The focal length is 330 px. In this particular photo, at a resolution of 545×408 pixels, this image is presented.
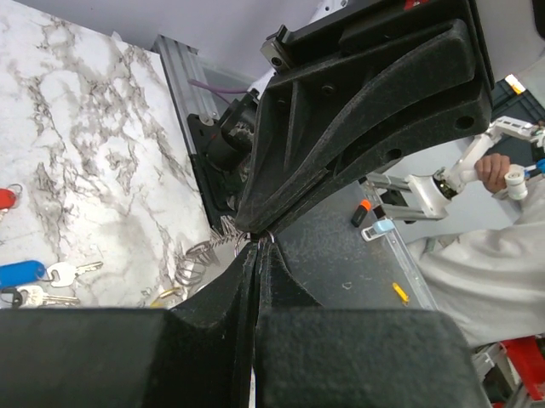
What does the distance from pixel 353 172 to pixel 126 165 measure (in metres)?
0.391

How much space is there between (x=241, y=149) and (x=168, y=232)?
0.176m

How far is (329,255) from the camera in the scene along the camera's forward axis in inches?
25.64

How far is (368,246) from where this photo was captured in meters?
0.766

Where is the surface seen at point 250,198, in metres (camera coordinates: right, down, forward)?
(-0.012, -0.005, 0.166)

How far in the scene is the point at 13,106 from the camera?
0.401m

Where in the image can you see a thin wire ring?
(266, 237)

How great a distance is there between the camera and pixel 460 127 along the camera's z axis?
145 mm

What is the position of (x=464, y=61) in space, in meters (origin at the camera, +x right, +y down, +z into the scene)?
(0.069, -0.054, 0.121)

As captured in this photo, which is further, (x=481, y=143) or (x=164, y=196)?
(x=481, y=143)

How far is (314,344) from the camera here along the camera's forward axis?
3.1 cm

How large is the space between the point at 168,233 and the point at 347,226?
429mm

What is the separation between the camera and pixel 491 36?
13.2 centimetres

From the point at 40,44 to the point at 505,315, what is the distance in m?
1.166

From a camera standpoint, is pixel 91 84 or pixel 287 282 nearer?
pixel 287 282

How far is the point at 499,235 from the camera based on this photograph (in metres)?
0.967

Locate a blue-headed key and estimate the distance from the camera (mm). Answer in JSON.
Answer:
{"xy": [21, 274], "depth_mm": 313}

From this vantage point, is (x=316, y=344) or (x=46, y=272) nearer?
(x=316, y=344)

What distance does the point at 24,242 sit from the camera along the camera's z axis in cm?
33.3
